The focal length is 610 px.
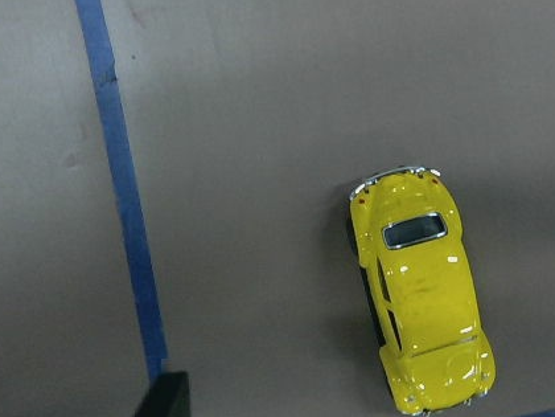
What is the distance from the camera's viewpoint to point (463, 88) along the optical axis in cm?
26.4

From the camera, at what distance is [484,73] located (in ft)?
0.861

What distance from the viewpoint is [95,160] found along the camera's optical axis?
0.268m

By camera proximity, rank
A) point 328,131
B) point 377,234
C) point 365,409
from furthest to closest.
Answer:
point 365,409 → point 328,131 → point 377,234

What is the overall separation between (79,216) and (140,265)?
0.110 feet

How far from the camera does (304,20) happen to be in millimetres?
258

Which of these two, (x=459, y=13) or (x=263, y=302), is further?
(x=263, y=302)

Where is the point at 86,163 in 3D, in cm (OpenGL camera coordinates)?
(-8.1, 2.0, -26.8)

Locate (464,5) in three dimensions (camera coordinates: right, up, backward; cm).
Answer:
(8.2, 8.8, -25.7)

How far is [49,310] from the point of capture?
27.9 cm

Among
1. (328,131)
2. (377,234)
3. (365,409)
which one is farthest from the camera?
(365,409)

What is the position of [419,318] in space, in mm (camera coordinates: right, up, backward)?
(57, -44, -247)

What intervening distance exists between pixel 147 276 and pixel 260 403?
7.8cm

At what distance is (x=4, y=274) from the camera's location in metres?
0.276

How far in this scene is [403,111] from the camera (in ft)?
0.871

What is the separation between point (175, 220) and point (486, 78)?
5.96 inches

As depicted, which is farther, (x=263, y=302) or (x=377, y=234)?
(x=263, y=302)

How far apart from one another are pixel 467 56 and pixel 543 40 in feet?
0.117

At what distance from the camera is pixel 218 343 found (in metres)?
0.283

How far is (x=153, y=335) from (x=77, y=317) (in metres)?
0.034

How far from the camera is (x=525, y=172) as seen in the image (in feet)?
0.888

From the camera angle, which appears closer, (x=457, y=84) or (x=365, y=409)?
(x=457, y=84)

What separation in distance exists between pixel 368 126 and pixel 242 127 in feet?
0.181
